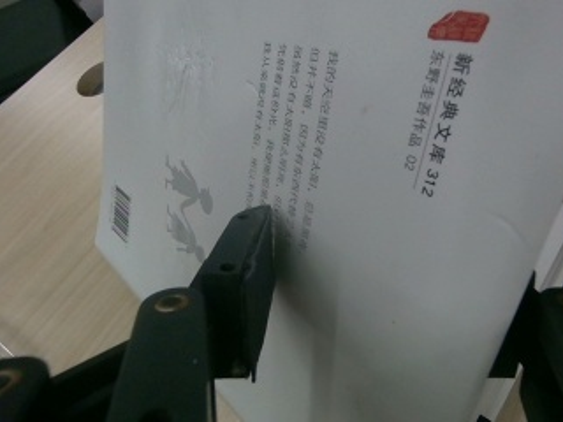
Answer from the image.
From where this photo was taken, how far away is the barcode at pixel column 122, row 213? 20.3 cm, roughly.
Which is farther away in this picture, the spot at pixel column 489, row 113 or the spot at pixel column 120, row 306? The spot at pixel column 120, row 306 lies farther out.
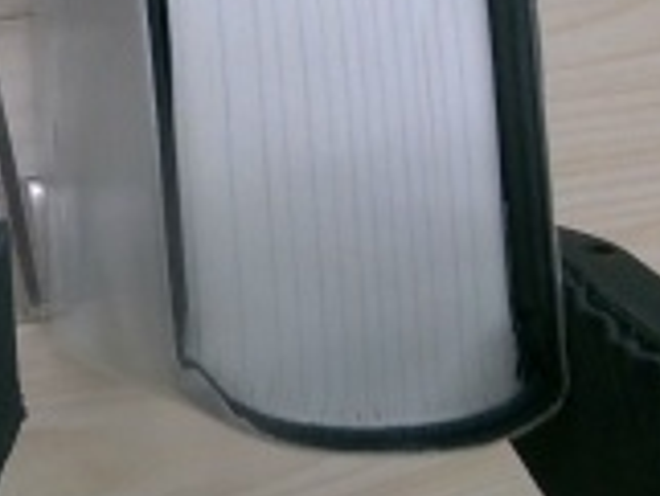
From where this photo was taken, how far away is the spot at pixel column 79, row 469? 27.9 cm, roughly.
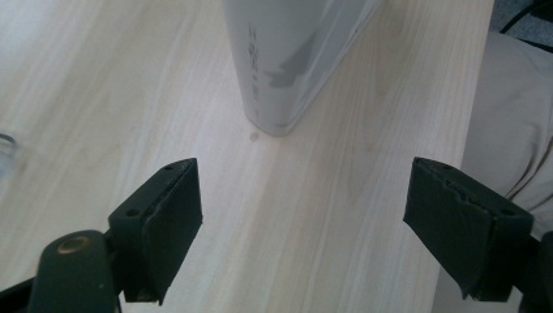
From where this photo was taken, how far away is the trouser leg at pixel column 514, row 98? 30.5 cm, roughly.
